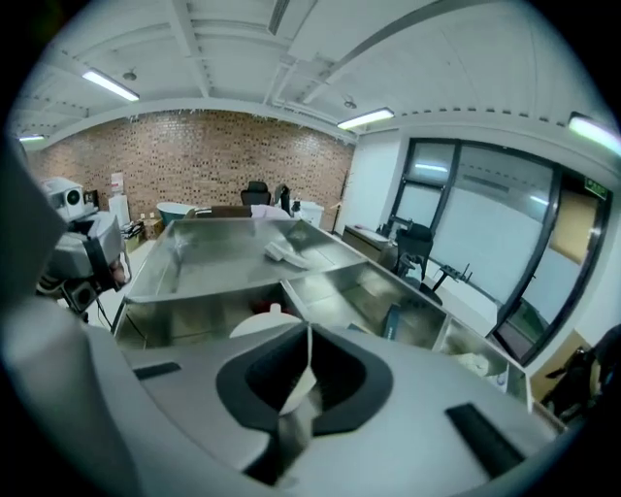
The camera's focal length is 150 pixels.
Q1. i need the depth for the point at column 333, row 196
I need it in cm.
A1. 363.9 cm.

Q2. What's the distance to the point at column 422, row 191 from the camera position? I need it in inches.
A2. 82.6 in.

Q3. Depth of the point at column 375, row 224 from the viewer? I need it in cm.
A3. 277.6 cm.

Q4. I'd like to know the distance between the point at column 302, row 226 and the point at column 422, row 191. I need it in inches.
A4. 104.7 in.

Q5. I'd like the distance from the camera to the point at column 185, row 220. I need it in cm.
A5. 36.1 cm.

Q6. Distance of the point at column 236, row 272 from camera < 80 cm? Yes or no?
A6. Yes.

